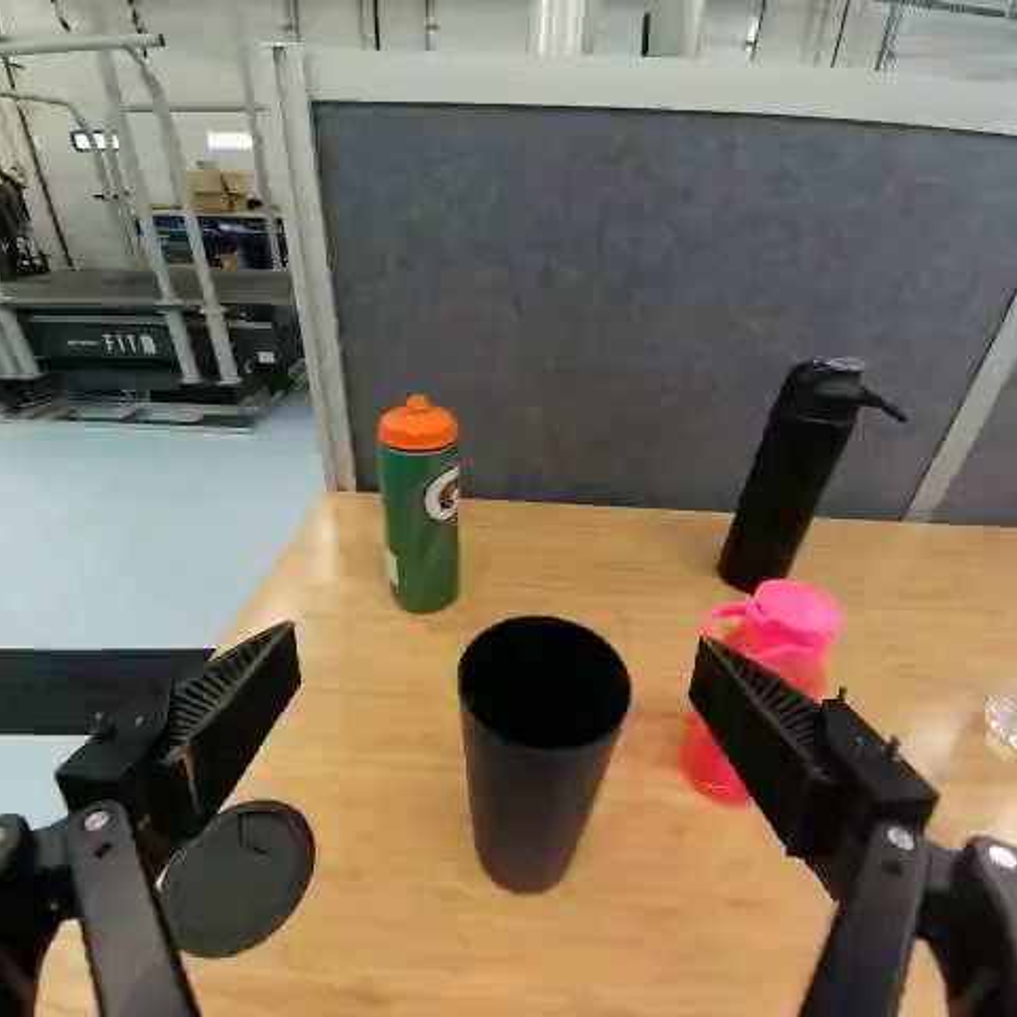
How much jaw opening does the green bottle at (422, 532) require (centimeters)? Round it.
Maybe 7 cm.
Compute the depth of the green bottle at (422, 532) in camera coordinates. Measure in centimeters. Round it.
Its depth is about 48 cm.
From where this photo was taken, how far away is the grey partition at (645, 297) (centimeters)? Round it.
Looks like 61 cm.
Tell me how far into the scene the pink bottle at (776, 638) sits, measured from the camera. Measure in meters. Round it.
Around 0.30 m.
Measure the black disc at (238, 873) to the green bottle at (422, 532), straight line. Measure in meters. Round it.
It comes to 0.28 m.
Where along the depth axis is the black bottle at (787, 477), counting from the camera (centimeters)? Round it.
51 cm or so.
